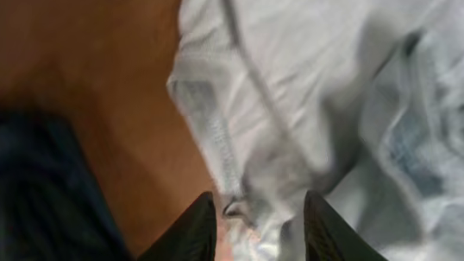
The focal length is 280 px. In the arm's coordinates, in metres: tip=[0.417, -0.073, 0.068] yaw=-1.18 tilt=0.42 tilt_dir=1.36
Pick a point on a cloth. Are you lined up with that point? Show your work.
Cloth: at (336, 108)
Going straight down, the gripper lands at: (304, 138)
Offset right in the image ~ 0.017 m
Offset up in the image ~ 0.019 m
Image right, in the arm's axes = (cos(yaw), sin(yaw)) = (cos(-1.18), sin(-1.18)) = (0.381, -0.925)
Image up, in the arm's axes = (-sin(yaw), cos(yaw)) = (0.925, 0.381)
Move = offset right * image right + offset up * image up = 0.017 * (0.381, -0.925) + 0.019 * (0.925, 0.381) = (0.024, -0.008) m
Target = tip + move = (0.417, -0.073) + (0.024, -0.008) = (0.441, -0.081) m
Length of the move = sqrt(0.024**2 + (-0.008)**2) = 0.025 m
Lined up (within 0.02 m)? 0.025 >= 0.02, so no
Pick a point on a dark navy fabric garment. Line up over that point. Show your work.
Dark navy fabric garment: at (49, 221)
Going straight down, the gripper lands at: (304, 138)
Offset right in the image ~ -0.163 m
Offset up in the image ~ -0.066 m
Image right, in the arm's axes = (cos(yaw), sin(yaw)) = (cos(-1.18), sin(-1.18)) = (0.381, -0.925)
Image up, in the arm's axes = (-sin(yaw), cos(yaw)) = (0.925, 0.381)
Move = offset right * image right + offset up * image up = -0.163 * (0.381, -0.925) + (-0.066) * (0.925, 0.381) = (-0.123, 0.126) m
Target = tip + move = (0.417, -0.073) + (-0.123, 0.126) = (0.294, 0.053) m
Length of the move = sqrt((-0.123)**2 + 0.126**2) = 0.176 m
Lined up to begin with (within 0.02 m)? 0.176 >= 0.02, so no
